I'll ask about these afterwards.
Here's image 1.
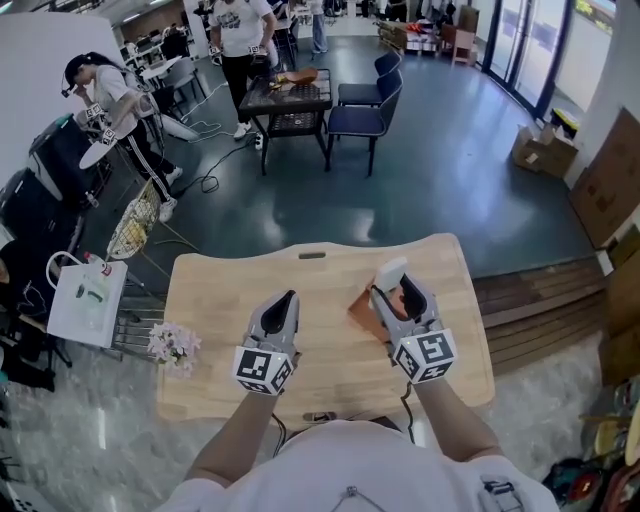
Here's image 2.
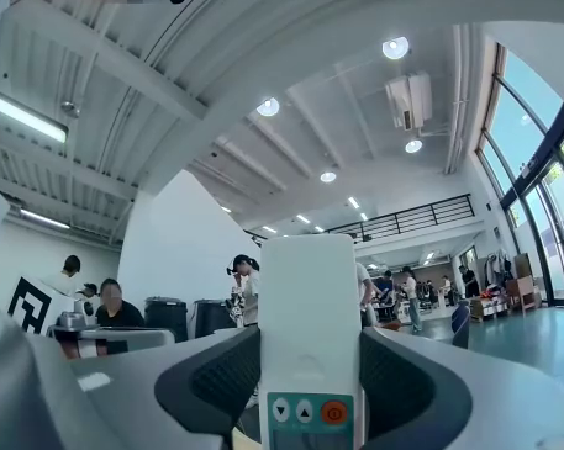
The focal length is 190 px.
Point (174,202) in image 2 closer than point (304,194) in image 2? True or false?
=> True.
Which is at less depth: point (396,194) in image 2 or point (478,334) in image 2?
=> Point (478,334) in image 2.
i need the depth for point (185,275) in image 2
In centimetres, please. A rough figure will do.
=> 300 cm.
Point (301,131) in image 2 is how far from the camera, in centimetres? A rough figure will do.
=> 580 cm.
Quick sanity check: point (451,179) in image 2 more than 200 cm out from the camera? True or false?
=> True.
